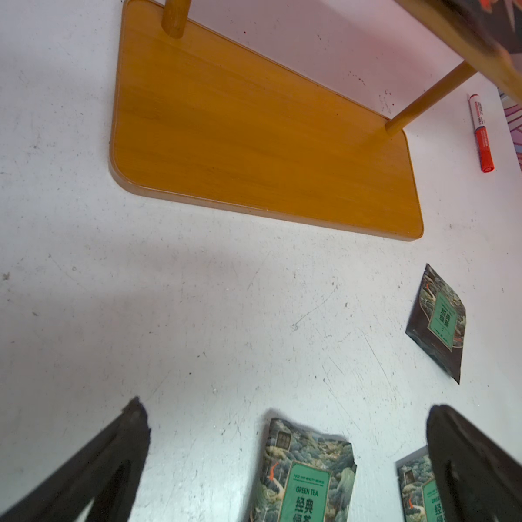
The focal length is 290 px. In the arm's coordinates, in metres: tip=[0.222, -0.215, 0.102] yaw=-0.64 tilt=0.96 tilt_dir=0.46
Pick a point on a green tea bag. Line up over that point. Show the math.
Green tea bag: at (307, 475)
Spot straight below the gripper: (201, 400)
Offset right in the image ~ 0.070 m
Offset up in the image ~ -0.044 m
Image right, in the arm's axes = (cos(yaw), sin(yaw)) = (cos(-0.64), sin(-0.64)) = (0.802, -0.597)
Image up, in the arm's axes = (-sin(yaw), cos(yaw)) = (0.597, 0.802)
Move = offset right * image right + offset up * image up = 0.070 * (0.802, -0.597) + (-0.044) * (0.597, 0.802) = (0.030, -0.077) m
Target = tip + move = (0.222, -0.215) + (0.030, -0.077) = (0.252, -0.292) m
Length of the move = sqrt(0.030**2 + (-0.077)**2) = 0.083 m
Lined up before moving (within 0.02 m)? 0.083 >= 0.02, so no
